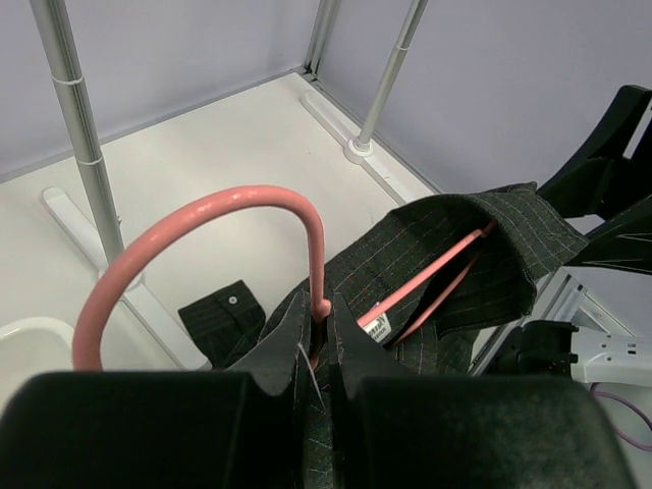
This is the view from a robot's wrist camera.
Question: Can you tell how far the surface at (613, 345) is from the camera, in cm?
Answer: 51.8 cm, roughly.

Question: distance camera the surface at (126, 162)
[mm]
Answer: 688 mm or so.

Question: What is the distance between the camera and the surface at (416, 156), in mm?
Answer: I'd estimate 941 mm.

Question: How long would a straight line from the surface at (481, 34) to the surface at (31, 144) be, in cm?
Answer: The distance is about 78.0 cm.

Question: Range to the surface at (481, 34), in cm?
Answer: I'd say 70.5 cm.

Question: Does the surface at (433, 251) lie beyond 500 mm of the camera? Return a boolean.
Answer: False

